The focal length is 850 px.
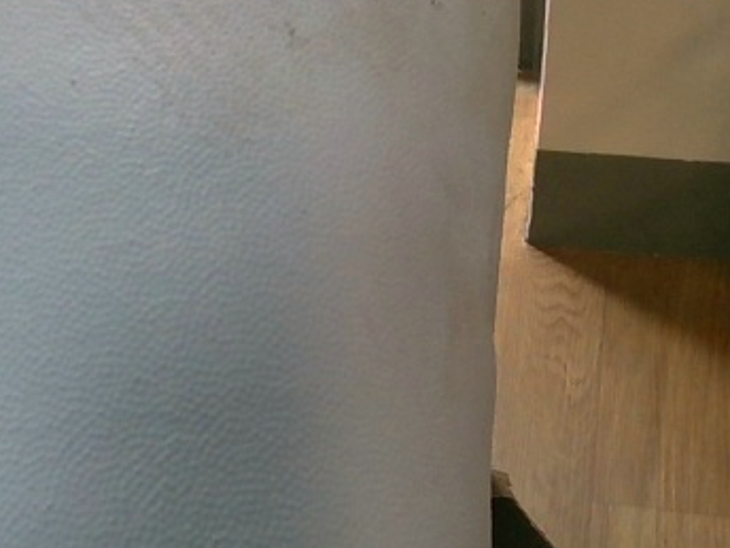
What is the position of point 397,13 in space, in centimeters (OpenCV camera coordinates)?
(0.3, -2.2, 7.2)

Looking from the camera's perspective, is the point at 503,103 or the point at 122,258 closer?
the point at 122,258

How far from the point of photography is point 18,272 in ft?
0.203

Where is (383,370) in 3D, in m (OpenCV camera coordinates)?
(0.001, 0.008, 0.066)

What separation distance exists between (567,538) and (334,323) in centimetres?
53.8

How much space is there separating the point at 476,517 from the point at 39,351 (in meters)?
0.039

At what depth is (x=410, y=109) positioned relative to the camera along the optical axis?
0.071 m

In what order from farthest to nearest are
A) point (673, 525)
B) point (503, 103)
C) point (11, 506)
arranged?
point (673, 525) → point (503, 103) → point (11, 506)

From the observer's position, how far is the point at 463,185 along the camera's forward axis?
0.075 meters

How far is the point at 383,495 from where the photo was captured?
0.065 metres

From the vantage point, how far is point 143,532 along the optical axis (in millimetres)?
59

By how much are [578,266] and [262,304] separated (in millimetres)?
660

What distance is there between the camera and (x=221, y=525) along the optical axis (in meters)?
0.060

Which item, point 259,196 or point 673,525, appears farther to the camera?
point 673,525

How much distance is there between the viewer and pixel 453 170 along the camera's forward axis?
74mm

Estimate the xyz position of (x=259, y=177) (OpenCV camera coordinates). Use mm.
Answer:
(-8, -7, 65)

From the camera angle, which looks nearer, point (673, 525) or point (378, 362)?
point (378, 362)

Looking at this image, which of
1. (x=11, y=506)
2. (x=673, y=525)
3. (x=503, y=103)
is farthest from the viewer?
(x=673, y=525)

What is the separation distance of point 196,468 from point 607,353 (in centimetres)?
61.5

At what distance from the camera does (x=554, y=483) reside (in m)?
0.580

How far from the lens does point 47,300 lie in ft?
0.201

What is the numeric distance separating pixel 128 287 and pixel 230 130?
14mm
